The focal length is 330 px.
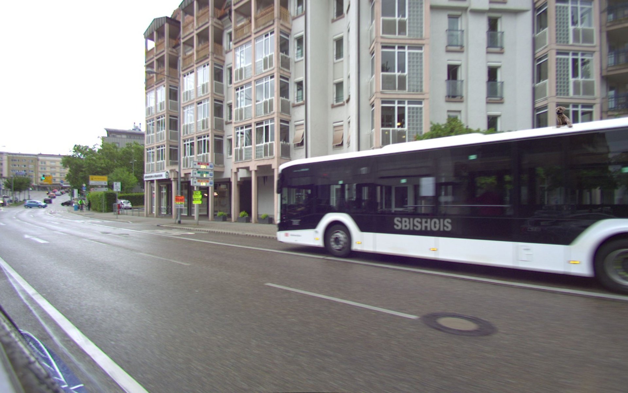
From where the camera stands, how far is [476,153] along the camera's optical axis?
6.94 metres

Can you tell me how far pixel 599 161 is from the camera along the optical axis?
22.2 ft

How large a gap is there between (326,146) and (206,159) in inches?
401

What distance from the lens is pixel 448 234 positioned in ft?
23.5

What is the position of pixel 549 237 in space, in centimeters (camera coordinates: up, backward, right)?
(-75, -597, 439)

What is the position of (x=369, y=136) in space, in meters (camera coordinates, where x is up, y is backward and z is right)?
(3.10, -17.78, 3.29)

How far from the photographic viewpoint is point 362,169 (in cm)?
894

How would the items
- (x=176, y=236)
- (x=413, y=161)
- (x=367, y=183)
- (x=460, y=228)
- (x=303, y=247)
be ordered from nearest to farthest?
(x=460, y=228) < (x=413, y=161) < (x=367, y=183) < (x=303, y=247) < (x=176, y=236)

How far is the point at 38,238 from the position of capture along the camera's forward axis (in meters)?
15.9

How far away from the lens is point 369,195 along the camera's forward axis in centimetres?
1135

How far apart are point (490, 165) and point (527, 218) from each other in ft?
5.79

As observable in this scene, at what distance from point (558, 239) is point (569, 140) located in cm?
174

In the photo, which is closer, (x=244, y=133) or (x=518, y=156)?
(x=518, y=156)

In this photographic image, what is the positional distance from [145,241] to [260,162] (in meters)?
8.91

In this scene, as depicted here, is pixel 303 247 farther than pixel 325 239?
Yes

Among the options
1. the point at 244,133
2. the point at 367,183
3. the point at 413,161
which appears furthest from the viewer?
the point at 244,133

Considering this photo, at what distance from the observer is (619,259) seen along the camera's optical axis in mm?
5361

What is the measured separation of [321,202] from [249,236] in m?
7.13

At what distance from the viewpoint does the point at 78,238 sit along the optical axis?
52.5 ft

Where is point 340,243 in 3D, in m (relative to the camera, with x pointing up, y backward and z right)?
(-1.31, -9.16, 0.89)

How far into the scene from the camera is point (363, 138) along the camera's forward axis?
58.3 feet

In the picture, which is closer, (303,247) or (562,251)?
(562,251)

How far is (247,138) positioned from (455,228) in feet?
64.0
